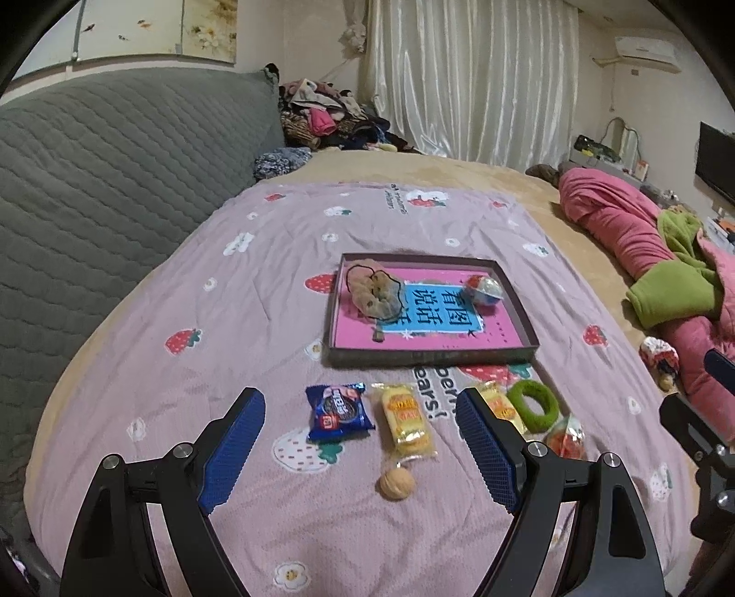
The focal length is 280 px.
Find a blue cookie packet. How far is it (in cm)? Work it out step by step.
Position in the image: (339, 412)
Endpoints: (312, 415), (365, 411)
Size in pixels = √((365 − 312)² + (415 − 411)²) = 53 px
Physical size ≈ 5.7 cm
Depth = focal length × physical size / size in pixels = 280 × 5.7 / 53 = 30.1 cm
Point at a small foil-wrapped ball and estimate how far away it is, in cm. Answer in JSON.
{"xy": [483, 290], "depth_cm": 43.1}
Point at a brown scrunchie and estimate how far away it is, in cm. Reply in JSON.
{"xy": [375, 294], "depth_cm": 44.6}
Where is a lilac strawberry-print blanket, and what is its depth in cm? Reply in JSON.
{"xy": [193, 322], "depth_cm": 40.8}
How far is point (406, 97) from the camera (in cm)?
190.3
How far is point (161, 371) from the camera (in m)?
0.327
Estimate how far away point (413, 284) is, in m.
0.503
